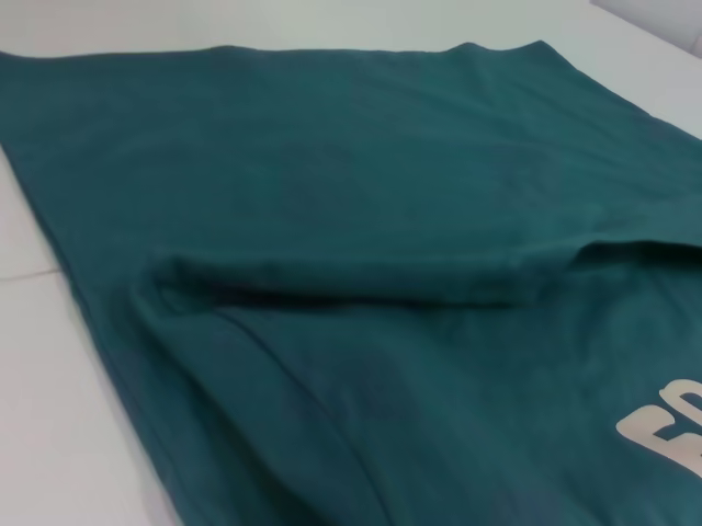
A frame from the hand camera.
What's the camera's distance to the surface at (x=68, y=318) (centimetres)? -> I'd estimate 27.3 cm.
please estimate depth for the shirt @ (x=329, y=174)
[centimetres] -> Close to 40.2 cm.
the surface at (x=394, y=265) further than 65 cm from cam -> No
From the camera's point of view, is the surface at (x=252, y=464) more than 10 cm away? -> Yes
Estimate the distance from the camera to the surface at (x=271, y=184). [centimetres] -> Roughly 38.2 cm from the viewpoint.
